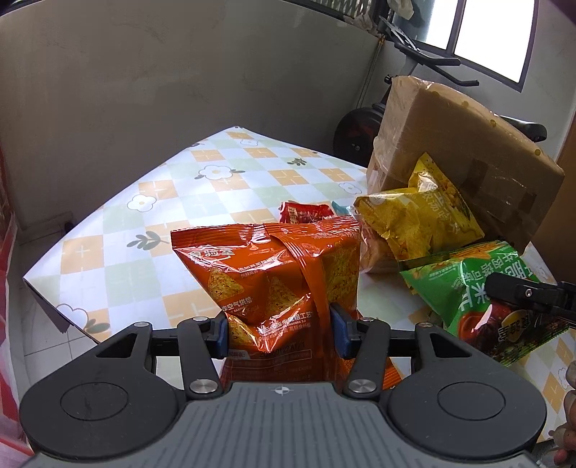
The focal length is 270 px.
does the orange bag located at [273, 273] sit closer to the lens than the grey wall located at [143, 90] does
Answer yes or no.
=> Yes.
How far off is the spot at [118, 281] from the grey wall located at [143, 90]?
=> About 36.4 in.
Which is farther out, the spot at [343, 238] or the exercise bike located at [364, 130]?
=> The more distant is the exercise bike located at [364, 130].
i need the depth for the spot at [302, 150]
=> That's 22.3 in.
